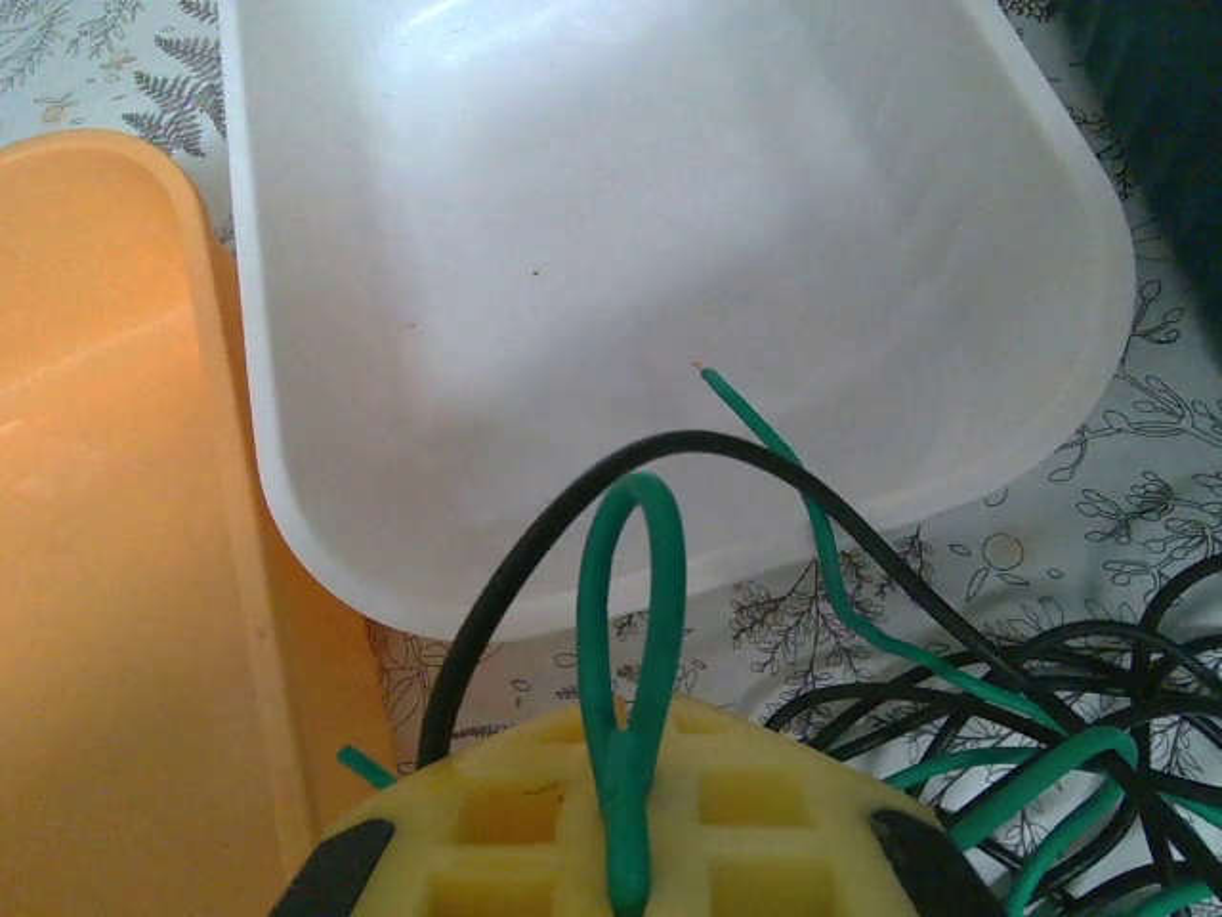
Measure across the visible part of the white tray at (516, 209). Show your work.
Real size ≈ 16.3 cm
Edges: (247, 324), (1131, 261)
Size in the image = √((1131 - 247)² + (324 - 261)²) = 886 px
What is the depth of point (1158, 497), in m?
0.17
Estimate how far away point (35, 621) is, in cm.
21.0
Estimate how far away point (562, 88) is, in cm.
24.0
